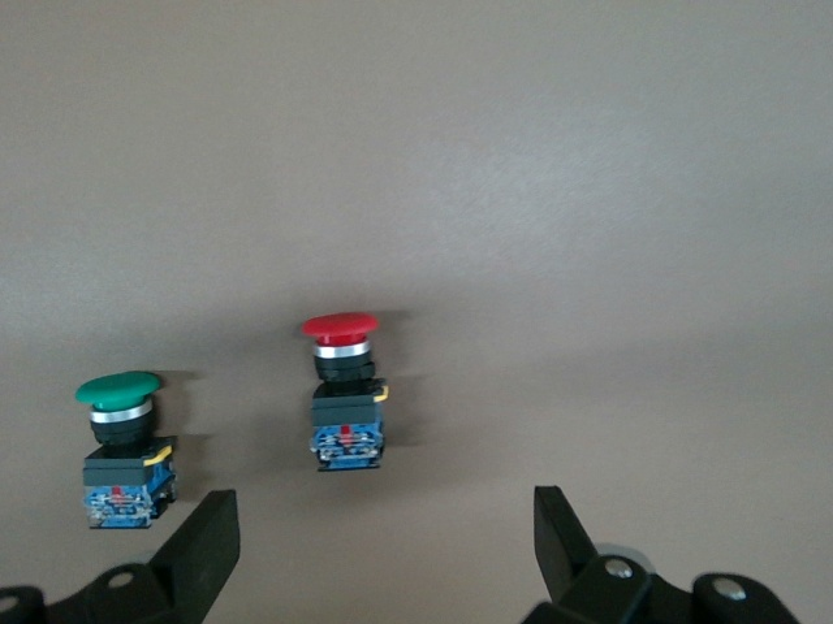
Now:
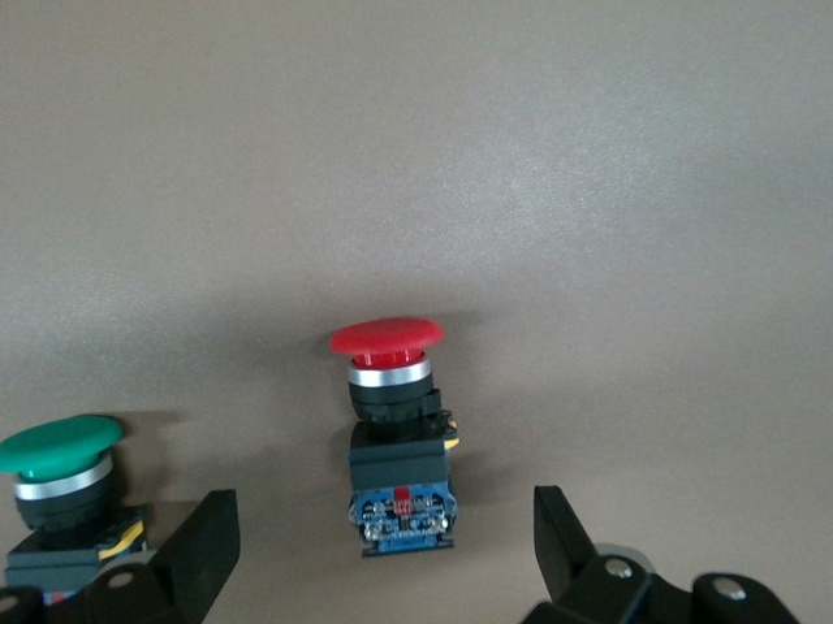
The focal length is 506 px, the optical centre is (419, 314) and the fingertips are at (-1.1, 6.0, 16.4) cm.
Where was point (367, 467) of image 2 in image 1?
[323, 411]
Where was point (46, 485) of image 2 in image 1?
[110, 414]
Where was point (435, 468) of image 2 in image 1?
[368, 414]
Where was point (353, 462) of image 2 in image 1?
[313, 407]
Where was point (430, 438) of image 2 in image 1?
[365, 394]
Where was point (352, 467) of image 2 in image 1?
[313, 411]
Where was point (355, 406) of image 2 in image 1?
[318, 370]
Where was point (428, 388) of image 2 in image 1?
[366, 360]
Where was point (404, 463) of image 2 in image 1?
[348, 409]
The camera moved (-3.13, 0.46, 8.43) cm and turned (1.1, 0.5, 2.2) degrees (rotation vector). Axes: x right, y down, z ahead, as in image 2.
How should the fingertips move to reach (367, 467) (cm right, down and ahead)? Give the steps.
In image 1: (323, 411)
Lens distortion: small
With the camera's turn undone = (323, 411) rotated by (-1.1, -0.5, -2.2) degrees = (322, 425)
Shift in x = 322 − 367 = -45 px
Pixels from centre = 322 − 419 = -97 px
Depth = (focal length × move right − pixels from centre × move ahead) ÷ shift = (506 × (-3.13) − (-97) × 8.43) ÷ (-45) = (-1583.78 − (-817.71)) ÷ (-45) = -766.07 ÷ (-45) = 17.0 cm
Right of the camera = (x − centre x) × depth ÷ focal length = (367 − 419) × 17.0 ÷ 506 = -1.7 cm
Down from the camera = (y − centre y) × depth ÷ focal length = (467 − 314) × 17.0 ÷ 506 = 5.1 cm
Offset = (right, down, depth) − fingertips = (-1.7, 5.1, 17.0) − (-1.1, 6.0, 16.4) = (-0.6, -0.9, 0.6) cm
Between the fingers? maybe
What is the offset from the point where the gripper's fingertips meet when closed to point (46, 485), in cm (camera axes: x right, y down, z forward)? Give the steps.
In image 1: (110, 414)
Lens distortion: small
With the camera's turn undone = (110, 414) rotated by (-1.1, -0.5, -2.2) degrees = (107, 437)
Shift in x = 107 − 46 = 61 px
Pixels from centre = 107 − 419 = -312 px
Depth = (focal length × move right − pixels from centre × move ahead) ÷ shift = (506 × (-3.13) − (-312) × 8.43) ÷ 61 = (-1583.78 − (-2630.16)) ÷ 61 = 1046.38 ÷ 61 = 17.2 cm
Right of the camera ≈ -12.9 cm
Down from the camera ≈ 5.9 cm
Offset = (right, down, depth) − fingertips = (-12.9, 5.9, 17.2) − (-1.1, 6.0, 16.4) = (-11.8, -0.1, 0.8) cm
Between the fingers? no
